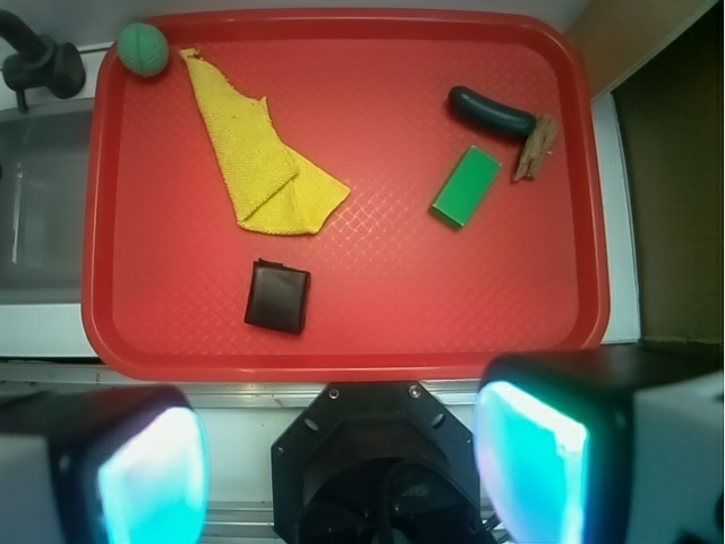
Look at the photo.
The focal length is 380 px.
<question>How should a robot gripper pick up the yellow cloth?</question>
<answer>Pinch a raised fold or edge of the fabric and lift it gently.</answer>
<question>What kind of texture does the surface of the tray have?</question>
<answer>A raised crisscross pattern</answer>
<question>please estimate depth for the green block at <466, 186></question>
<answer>Approximately 28.7 cm.</answer>
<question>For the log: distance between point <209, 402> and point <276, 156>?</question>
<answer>Around 19.9 cm, point to point.</answer>
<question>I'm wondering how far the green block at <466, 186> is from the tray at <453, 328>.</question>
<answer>roughly 11.0 cm</answer>
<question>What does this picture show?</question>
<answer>A gripper's view from above of a red tray holding a yellow cloth, a dark wallet-like item, a green box, a dark curved object, a piece of wood and a green ball, beside a small sink and tap.</answer>
